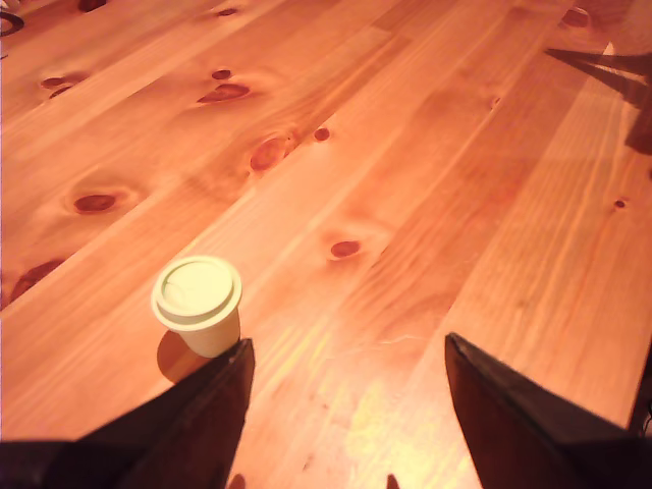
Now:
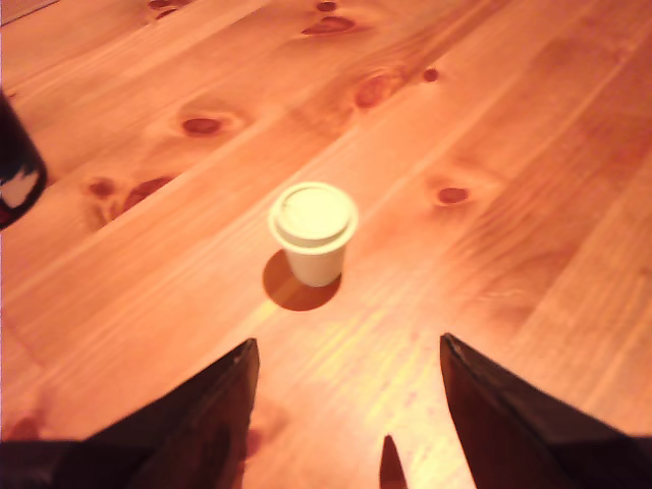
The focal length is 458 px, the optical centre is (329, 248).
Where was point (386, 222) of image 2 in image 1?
[283, 282]
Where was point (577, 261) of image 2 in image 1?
[460, 300]
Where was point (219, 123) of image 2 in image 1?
[114, 198]
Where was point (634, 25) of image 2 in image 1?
[504, 72]
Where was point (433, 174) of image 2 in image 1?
[327, 230]
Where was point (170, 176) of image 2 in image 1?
[62, 258]
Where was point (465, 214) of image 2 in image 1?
[357, 266]
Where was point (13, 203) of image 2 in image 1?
out of view
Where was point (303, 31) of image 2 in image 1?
[198, 99]
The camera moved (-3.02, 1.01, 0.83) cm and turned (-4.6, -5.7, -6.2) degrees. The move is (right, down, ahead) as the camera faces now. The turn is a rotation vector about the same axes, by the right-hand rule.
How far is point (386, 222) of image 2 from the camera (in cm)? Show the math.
Same point in image 1: (283, 282)
Lens distortion: small
Without the rotation = (283, 282) rotated by (4.6, 5.7, 6.2) degrees = (327, 242)
Disparity in x = 327 − 386 = -59 px
Pixels from centre = 327 − 329 = -2 px
Depth = (focal length × move right − pixels from centre × move ahead) ÷ disparity = (458 × (-3.02) − (-2) × 0.83) ÷ (-59) = (-1383.16 − (-1.66)) ÷ (-59) = -1381.5 ÷ (-59) = 23.4 cm
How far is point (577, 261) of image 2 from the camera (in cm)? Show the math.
Same point in image 1: (460, 300)
Lens distortion: small
Without the rotation = (460, 300) rotated by (4.6, 5.7, 6.2) degrees = (505, 281)
Disparity in x = 505 − 577 = -72 px
Pixels from centre = 505 − 329 = 176 px
Depth = (focal length × move right − pixels from centre × move ahead) ÷ disparity = (458 × (-3.02) − 176 × 0.83) ÷ (-72) = (-1383.16 − 146.08) ÷ (-72) = -1529.24 ÷ (-72) = 21.2 cm
